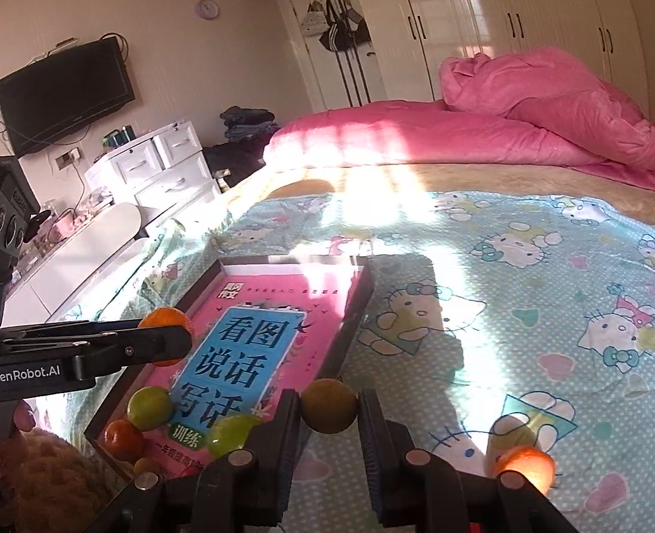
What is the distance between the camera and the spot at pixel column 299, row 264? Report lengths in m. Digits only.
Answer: 0.381
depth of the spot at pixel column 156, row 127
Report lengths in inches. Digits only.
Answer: 64.3
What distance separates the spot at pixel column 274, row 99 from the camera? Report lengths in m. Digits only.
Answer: 2.674
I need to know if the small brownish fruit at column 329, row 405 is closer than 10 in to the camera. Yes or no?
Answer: yes
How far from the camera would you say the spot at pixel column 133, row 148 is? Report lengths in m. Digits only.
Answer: 1.224
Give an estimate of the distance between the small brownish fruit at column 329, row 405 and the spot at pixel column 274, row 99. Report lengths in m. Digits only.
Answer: 3.103
